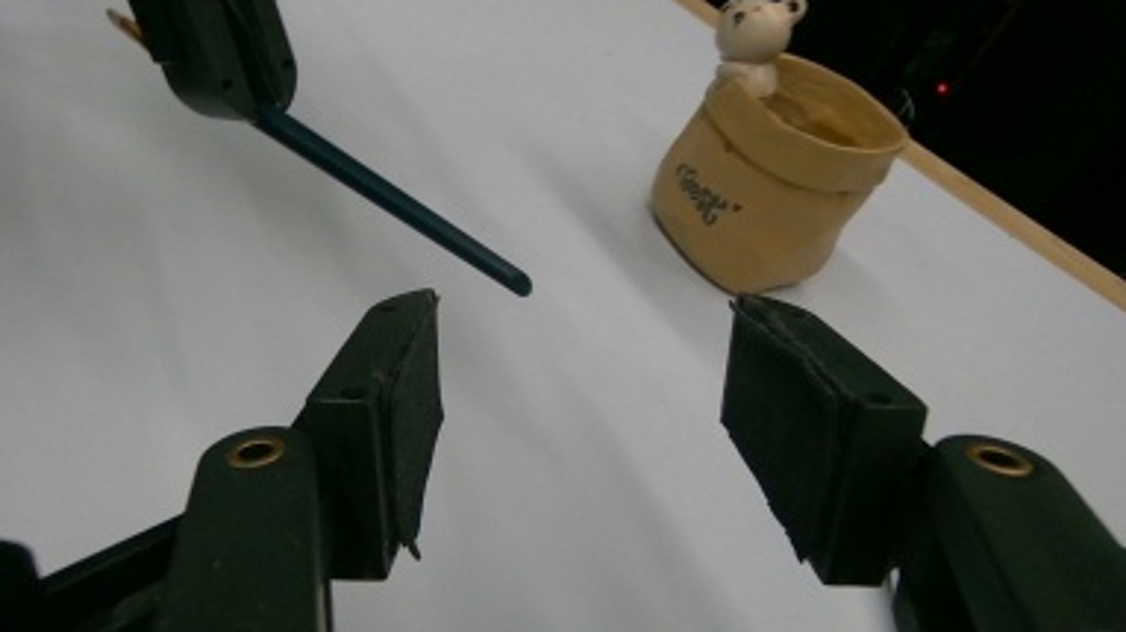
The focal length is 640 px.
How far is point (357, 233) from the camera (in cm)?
25.1
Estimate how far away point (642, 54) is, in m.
0.442
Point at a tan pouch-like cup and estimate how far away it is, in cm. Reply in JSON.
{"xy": [777, 163], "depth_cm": 23.4}
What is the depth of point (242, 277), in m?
0.222
